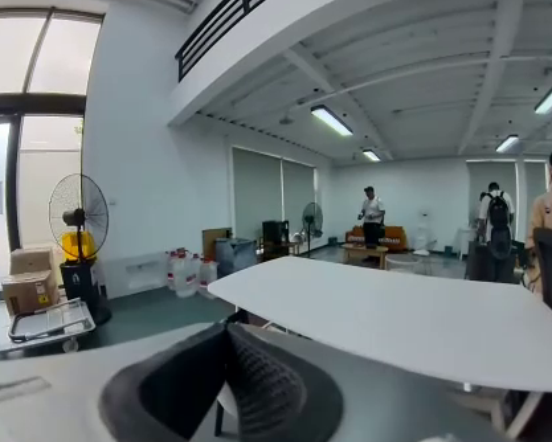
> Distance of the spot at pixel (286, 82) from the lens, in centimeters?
231.5 centimeters
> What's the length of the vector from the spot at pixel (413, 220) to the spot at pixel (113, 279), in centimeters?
673.8 centimeters
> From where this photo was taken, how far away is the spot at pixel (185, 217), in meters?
2.830 meters
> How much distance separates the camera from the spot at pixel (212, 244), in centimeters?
322.0 centimeters
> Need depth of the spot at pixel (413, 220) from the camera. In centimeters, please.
525.6 centimeters
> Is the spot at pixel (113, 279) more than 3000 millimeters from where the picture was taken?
no
